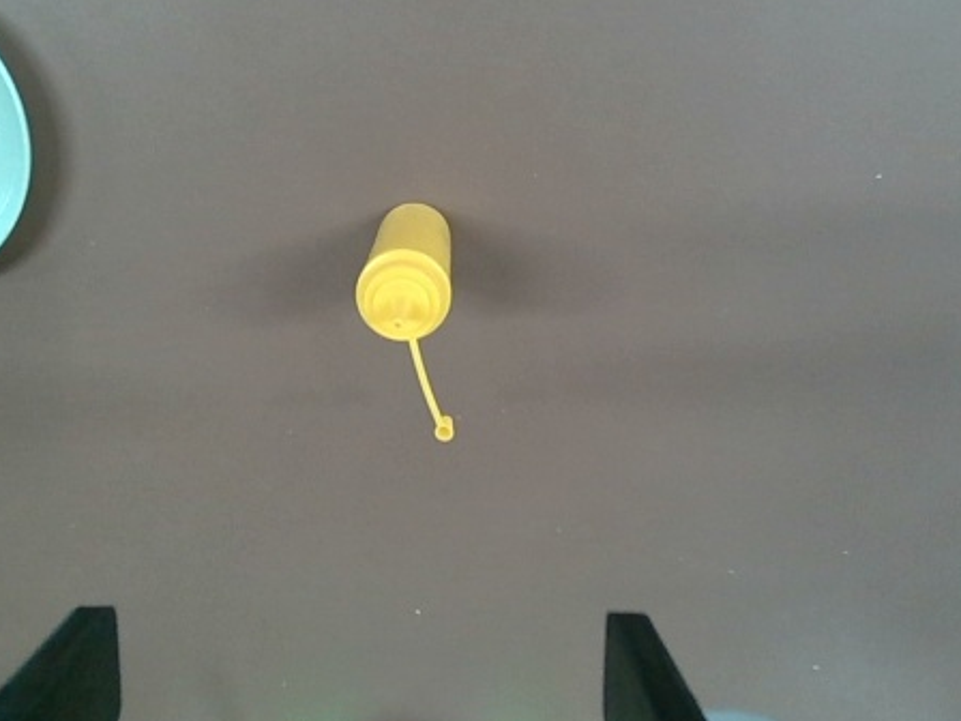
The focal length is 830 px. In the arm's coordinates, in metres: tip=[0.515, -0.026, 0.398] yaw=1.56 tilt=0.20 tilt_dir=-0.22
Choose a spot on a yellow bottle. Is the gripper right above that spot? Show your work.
Yellow bottle: at (406, 275)
Going straight down, the gripper lands at: (417, 289)
Error right in the picture ≈ -0.005 m
Error up in the picture ≈ 0.006 m
Picture right, in the arm's axes = (cos(yaw), sin(yaw)) = (cos(1.56), sin(1.56)) = (0.011, 1.000)
Picture up, in the arm's axes = (-sin(yaw), cos(yaw)) = (-1.000, 0.011)
Move = error right × picture right + error up × picture up = -0.005 × (0.011, 1.000) + 0.006 × (-1.000, 0.011) = (-0.006, -0.005) m
Target = tip + move = (0.515, -0.026) + (-0.006, -0.005) = (0.509, -0.031) m
Length of the move = √((-0.006)² + (-0.005)²) = 0.008 m
Lined up (within 0.02 m)? 0.008 < 0.02, so yes
